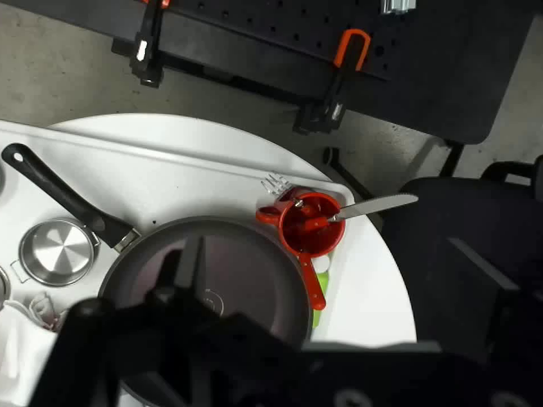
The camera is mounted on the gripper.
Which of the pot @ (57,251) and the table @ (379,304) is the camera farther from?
It's the table.
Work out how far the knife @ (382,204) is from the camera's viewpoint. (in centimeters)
56.9 centimeters, roughly.
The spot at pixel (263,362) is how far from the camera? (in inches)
The depth is 3.3 inches.
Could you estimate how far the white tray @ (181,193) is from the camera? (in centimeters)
Close to 59.2 centimeters.
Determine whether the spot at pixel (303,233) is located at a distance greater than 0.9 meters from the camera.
No.
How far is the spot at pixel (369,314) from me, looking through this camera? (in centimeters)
Around 68.1 centimeters.
